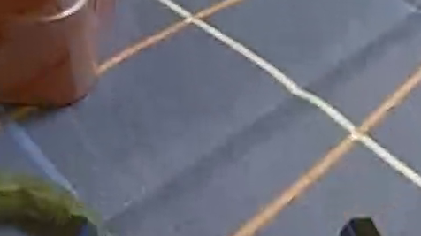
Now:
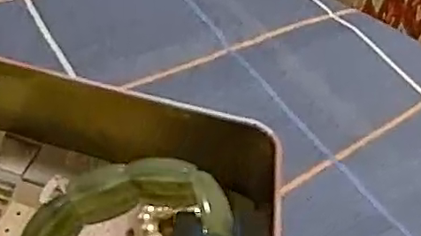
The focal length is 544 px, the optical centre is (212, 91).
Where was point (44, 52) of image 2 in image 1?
out of view
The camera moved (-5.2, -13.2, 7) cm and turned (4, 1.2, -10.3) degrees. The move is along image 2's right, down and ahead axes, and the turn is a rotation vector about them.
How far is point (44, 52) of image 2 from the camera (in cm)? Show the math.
Match in image 1: out of view, so can't triangulate
Estimated depth ≈ 27.6 cm
